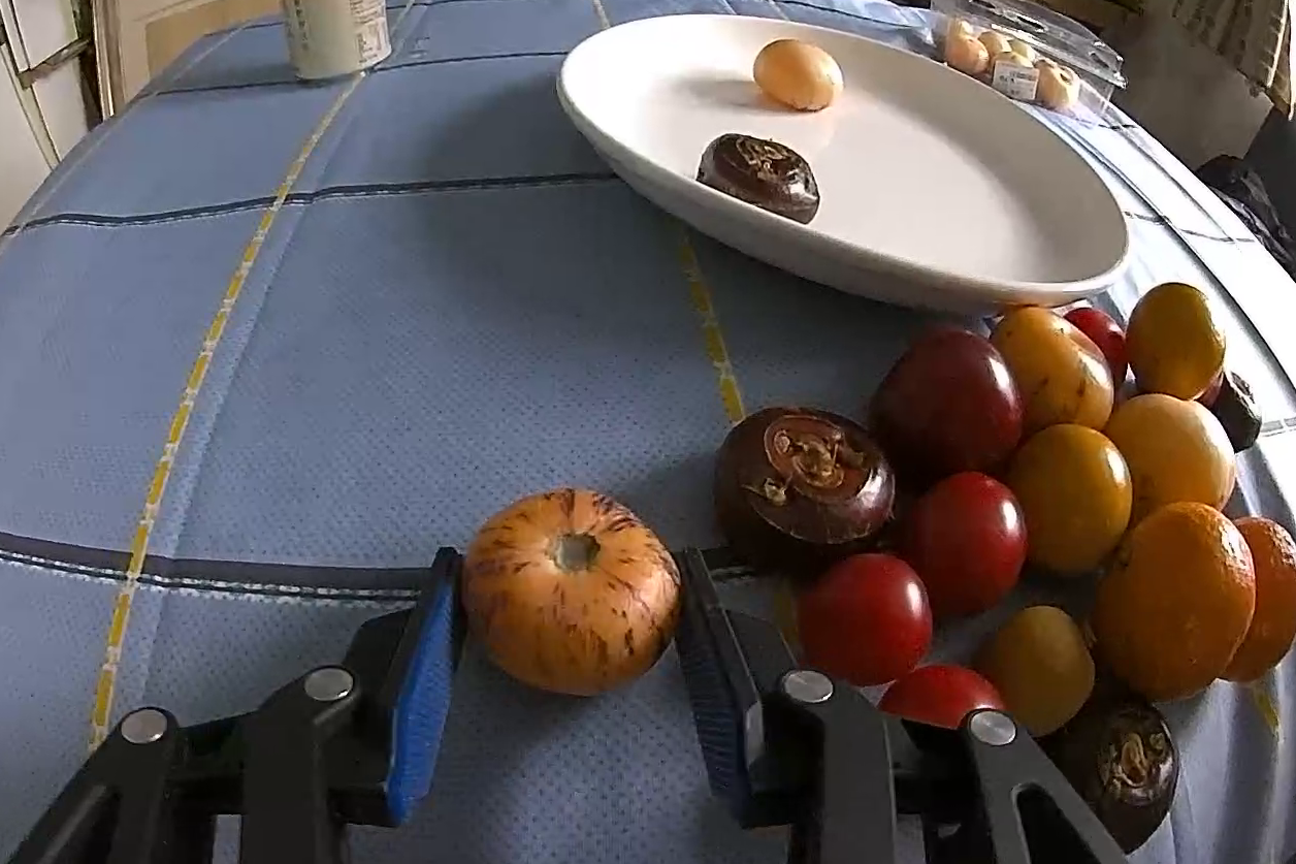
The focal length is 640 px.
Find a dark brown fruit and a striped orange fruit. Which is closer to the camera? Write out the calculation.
Dark brown fruit: pixel (758, 176), depth ≈ 18.5 cm
Striped orange fruit: pixel (572, 589), depth ≈ 10.2 cm
Depths: 10.2 < 18.5
Answer: striped orange fruit
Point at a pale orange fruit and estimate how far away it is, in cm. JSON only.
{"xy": [797, 73], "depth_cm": 26.2}
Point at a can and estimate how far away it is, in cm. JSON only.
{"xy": [334, 6], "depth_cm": 29.2}
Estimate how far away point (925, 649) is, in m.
0.103
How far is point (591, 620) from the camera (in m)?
0.100
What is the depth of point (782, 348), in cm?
17.8
